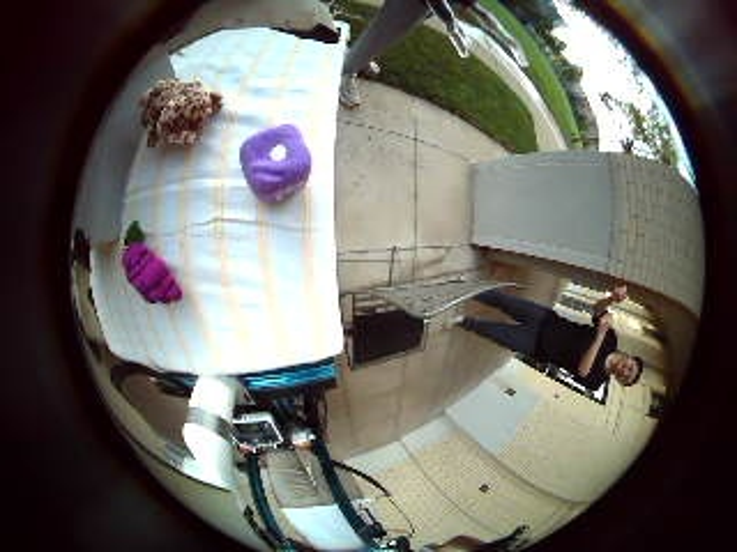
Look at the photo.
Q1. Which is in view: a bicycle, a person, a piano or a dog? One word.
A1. Person

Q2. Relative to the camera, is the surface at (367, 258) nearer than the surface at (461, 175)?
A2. Yes.

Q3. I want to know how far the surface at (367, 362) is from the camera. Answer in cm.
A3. 67.5 centimeters.

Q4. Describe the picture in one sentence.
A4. A fisheye view shows a pale striped cloth on a table holding a purple cube-like plush, a magenta plush with a green top and a brown textured object, with a person in dark clothes standing on the pavement nearby.

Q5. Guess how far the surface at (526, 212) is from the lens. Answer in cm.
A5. 105.9 centimeters.

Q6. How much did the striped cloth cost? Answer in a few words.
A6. Can't tell from the photo.

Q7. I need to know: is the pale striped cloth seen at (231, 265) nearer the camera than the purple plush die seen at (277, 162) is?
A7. No.

